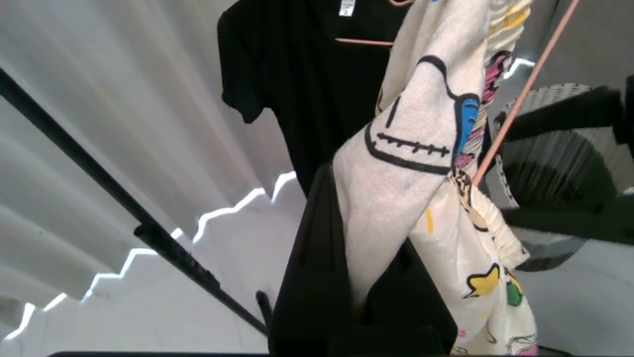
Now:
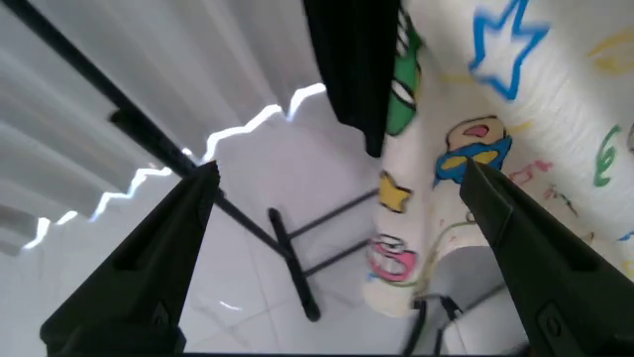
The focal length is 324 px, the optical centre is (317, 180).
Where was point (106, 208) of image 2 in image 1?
[95, 289]
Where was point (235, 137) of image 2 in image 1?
[223, 216]
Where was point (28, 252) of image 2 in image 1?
[8, 343]
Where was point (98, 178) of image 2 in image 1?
[94, 260]
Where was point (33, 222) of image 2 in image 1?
[19, 309]
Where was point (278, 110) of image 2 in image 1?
[262, 192]
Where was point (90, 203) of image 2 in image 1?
[82, 285]
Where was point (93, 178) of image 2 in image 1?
[89, 261]
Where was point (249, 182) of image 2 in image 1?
[236, 261]
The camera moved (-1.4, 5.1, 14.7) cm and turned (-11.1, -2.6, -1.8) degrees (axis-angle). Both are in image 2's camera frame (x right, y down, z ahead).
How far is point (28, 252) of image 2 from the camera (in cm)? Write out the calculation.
Match in image 1: (8, 343)
Lens distortion: too large to triangulate
Depth ≈ 135.4 cm
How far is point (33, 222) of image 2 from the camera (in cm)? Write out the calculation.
Match in image 1: (19, 309)
Lens distortion: too large to triangulate
Depth ≈ 136.3 cm
